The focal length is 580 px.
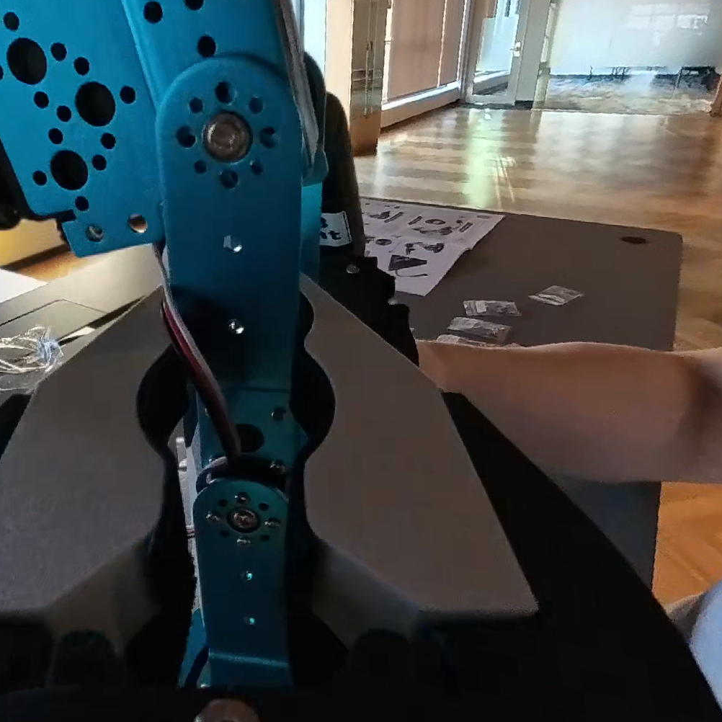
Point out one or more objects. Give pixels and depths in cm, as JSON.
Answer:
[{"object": "printed sheet", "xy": [422, 246], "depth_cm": 95.7}, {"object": "perforated blue bracket", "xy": [52, 103], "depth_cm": 9.6}]

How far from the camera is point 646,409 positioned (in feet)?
1.384

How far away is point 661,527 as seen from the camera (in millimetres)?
1957

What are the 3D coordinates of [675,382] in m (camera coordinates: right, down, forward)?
(0.194, 0.010, 0.428)

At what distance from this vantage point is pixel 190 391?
11.9cm

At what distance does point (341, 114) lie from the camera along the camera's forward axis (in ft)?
0.643

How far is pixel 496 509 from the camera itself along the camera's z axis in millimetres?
81

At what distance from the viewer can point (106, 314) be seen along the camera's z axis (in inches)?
27.31

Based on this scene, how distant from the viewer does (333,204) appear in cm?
23.3

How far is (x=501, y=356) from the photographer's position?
0.407 meters
